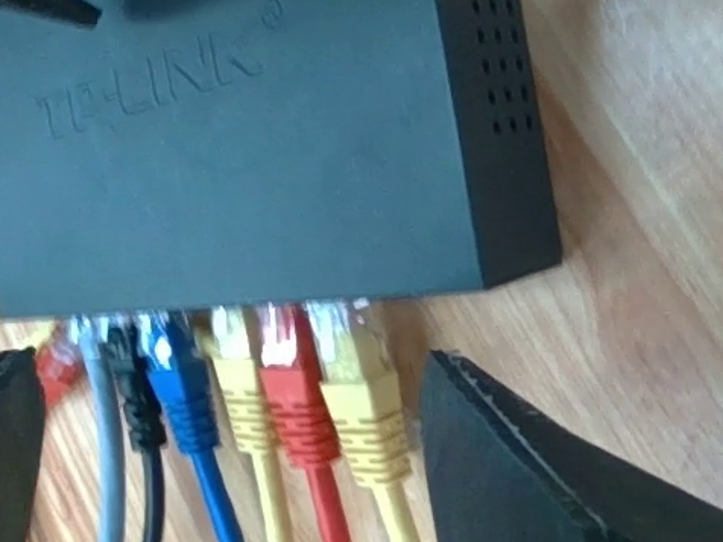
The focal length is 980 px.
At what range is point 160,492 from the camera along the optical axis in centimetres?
25.0

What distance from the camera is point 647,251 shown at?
0.169 metres

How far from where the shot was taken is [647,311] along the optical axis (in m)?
0.171

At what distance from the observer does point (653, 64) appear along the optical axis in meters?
0.162

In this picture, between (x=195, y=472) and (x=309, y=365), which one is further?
(x=195, y=472)

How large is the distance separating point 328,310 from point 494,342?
3.2 centimetres

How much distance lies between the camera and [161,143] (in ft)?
0.668

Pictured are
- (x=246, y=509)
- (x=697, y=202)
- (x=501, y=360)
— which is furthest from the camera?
(x=246, y=509)

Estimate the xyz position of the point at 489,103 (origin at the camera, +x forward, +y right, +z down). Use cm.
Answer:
(16.5, 2.0, -2.7)

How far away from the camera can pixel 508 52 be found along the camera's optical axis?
0.170 m

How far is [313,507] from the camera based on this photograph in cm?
21.1

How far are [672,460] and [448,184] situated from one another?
0.200 ft

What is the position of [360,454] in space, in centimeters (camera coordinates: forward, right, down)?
(19.5, -0.1, 3.6)

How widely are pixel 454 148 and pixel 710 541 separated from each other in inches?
3.45

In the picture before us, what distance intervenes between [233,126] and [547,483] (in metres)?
0.114

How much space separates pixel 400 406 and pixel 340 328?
0.019 metres

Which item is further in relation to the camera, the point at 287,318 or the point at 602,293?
the point at 287,318

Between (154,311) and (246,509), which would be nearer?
(154,311)

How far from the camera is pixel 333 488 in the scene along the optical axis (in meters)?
0.208

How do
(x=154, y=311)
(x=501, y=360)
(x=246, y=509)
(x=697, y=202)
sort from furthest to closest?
1. (x=246, y=509)
2. (x=154, y=311)
3. (x=501, y=360)
4. (x=697, y=202)

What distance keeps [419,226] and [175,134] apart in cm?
6.3

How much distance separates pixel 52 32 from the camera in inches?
8.75

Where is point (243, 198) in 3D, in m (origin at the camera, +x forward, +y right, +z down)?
(0.191, -0.023, -0.014)
